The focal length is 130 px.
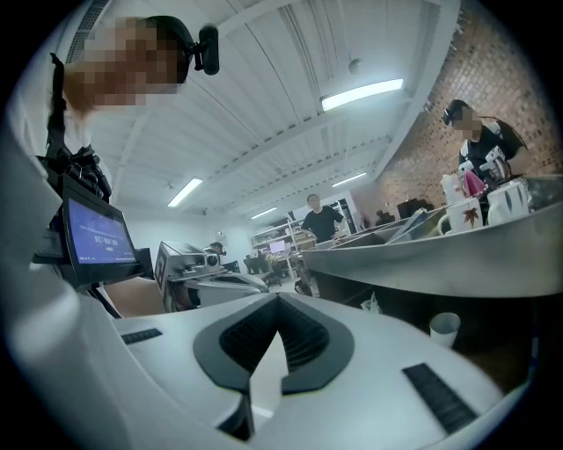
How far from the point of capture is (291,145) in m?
2.32

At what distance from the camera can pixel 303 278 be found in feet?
2.35

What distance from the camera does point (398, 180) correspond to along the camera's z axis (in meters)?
2.59

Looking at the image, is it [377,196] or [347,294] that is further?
[377,196]

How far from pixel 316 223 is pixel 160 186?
10.292 feet

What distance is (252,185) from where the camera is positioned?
3.45 m

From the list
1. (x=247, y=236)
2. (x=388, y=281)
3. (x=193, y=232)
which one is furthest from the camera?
(x=247, y=236)

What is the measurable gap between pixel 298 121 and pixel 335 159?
1.61 metres

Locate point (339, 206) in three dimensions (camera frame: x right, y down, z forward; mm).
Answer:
(1851, -546, 4052)

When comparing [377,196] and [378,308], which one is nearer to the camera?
[378,308]

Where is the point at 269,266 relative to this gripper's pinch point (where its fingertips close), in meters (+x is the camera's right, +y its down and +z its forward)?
(-0.314, 1.119, 3.425)

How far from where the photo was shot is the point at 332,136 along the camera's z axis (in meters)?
2.26

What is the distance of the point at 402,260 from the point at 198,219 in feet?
14.11

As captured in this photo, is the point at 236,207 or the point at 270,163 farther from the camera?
the point at 236,207

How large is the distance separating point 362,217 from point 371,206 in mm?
462

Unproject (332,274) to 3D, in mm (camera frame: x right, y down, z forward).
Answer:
(150, 148, 360)

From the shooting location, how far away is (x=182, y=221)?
3122 millimetres

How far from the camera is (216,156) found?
6.721ft

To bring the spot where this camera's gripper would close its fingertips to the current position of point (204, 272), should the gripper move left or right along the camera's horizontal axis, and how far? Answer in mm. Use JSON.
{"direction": "left", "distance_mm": 102}

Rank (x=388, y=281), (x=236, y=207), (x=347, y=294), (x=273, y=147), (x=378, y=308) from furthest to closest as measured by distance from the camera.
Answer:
(x=236, y=207) > (x=273, y=147) > (x=347, y=294) > (x=378, y=308) > (x=388, y=281)

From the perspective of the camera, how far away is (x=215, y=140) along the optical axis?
66.67 inches

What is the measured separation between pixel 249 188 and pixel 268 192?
0.65 m

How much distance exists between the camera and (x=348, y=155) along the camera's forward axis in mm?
2832

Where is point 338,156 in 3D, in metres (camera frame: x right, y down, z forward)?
(1.408, -1.687, 2.942)

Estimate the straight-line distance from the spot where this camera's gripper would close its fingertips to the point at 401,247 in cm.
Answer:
19.4

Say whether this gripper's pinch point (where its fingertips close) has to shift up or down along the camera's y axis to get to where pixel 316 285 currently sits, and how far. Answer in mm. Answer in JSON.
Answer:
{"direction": "down", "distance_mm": 223}
